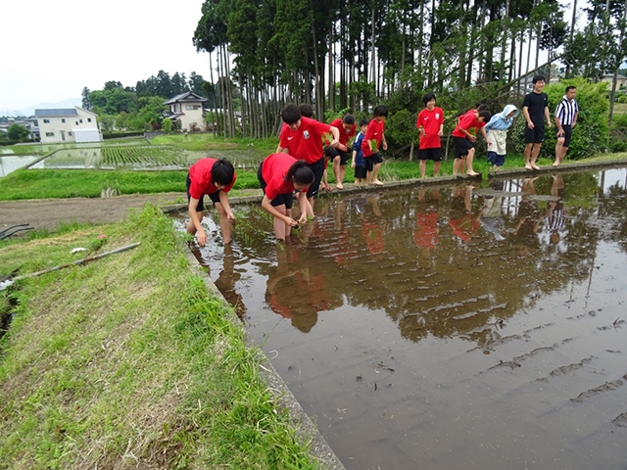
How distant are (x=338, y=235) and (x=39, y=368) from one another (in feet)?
11.0

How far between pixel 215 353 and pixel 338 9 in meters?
21.2

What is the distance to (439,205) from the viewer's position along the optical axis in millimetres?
6852

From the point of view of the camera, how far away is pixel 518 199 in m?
7.00

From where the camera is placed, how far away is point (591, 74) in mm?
13633

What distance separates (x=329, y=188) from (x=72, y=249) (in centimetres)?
416

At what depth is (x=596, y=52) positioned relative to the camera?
43.5 ft

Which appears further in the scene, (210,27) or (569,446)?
(210,27)

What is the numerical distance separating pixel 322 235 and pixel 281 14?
2039cm

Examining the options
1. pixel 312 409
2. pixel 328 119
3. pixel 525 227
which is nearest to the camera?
pixel 312 409

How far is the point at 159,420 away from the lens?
239 cm

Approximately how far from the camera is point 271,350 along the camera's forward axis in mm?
2973

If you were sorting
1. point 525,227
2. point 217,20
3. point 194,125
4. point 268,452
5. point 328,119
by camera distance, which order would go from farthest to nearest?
point 194,125 → point 217,20 → point 328,119 → point 525,227 → point 268,452

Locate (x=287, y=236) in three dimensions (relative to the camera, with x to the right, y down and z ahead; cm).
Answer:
(-32, 2, 552)

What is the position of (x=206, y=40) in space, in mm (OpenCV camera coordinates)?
(-8772, -15902, 36344)

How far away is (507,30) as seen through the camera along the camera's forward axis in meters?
11.9

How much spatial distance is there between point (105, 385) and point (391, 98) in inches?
423

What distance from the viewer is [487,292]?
11.9 feet

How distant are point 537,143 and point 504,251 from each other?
19.5 ft

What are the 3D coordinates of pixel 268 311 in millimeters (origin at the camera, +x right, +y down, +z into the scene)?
(-356, 614, 3547)

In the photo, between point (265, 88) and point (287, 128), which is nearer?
point (287, 128)

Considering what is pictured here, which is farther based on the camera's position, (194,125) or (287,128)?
(194,125)

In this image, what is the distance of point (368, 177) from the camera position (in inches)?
337
